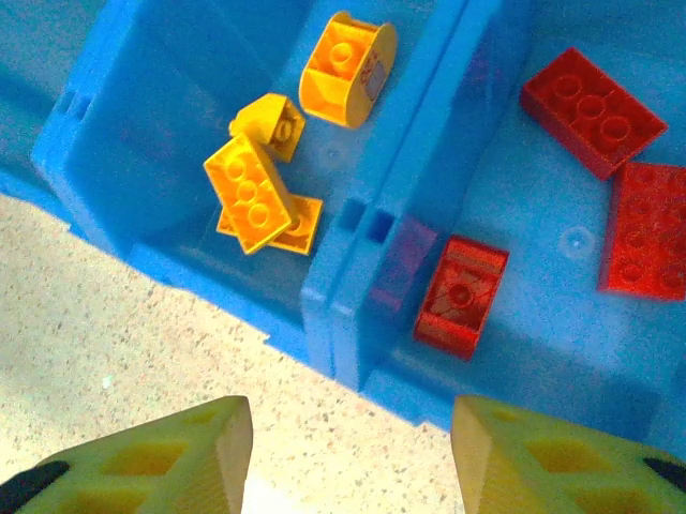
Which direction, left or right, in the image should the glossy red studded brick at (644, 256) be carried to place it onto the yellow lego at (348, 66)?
left

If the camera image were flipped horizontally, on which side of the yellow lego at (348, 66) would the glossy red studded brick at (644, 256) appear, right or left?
left

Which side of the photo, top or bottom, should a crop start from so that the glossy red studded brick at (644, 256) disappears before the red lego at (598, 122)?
bottom

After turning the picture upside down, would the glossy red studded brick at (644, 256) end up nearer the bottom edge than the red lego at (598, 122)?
no

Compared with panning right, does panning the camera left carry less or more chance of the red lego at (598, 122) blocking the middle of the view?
less

